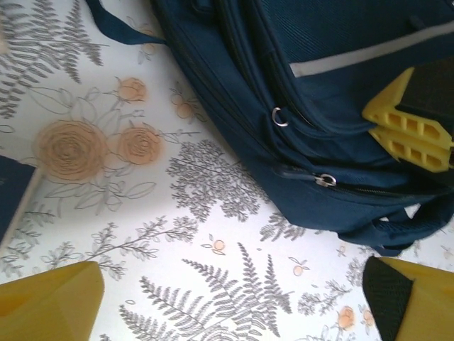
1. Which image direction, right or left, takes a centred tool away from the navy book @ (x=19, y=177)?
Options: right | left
right
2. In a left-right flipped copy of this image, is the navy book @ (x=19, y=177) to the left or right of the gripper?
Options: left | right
right
